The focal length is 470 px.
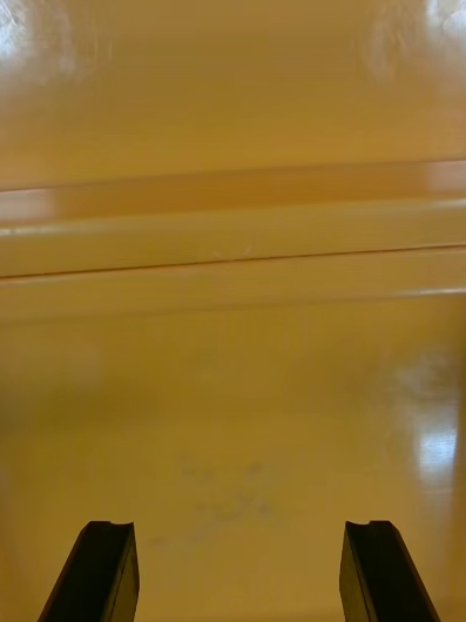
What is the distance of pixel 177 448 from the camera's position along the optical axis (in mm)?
239

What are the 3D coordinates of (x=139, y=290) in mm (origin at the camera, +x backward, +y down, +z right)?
(-140, -6, -28)

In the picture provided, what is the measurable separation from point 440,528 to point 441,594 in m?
0.055

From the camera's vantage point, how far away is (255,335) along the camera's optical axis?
0.217m

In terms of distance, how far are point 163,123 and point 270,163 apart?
0.045m

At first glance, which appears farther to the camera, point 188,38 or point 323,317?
point 323,317

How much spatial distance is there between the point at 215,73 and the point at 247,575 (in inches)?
10.50

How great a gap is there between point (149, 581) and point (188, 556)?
0.101 feet

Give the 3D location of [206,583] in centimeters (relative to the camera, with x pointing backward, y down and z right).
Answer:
(-27.5, 16.3, -1.6)

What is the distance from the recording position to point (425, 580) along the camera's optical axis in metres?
0.278

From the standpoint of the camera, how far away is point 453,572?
0.276 meters

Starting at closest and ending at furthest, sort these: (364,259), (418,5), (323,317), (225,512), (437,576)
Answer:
(364,259) < (418,5) < (323,317) < (225,512) < (437,576)

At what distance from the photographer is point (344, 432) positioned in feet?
0.778

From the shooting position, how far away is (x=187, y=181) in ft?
0.603

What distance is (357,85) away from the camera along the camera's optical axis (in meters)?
0.178

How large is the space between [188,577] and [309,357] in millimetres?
159

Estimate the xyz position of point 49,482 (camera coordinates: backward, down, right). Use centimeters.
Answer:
(-24.6, 9.1, -9.7)

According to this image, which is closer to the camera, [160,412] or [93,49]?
[93,49]

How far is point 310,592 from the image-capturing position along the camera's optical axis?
11.00 inches

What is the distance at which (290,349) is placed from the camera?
0.220m

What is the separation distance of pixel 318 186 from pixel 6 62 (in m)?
0.127

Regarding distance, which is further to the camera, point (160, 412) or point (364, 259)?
point (160, 412)

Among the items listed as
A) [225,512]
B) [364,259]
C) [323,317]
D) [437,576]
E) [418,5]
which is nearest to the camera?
[364,259]
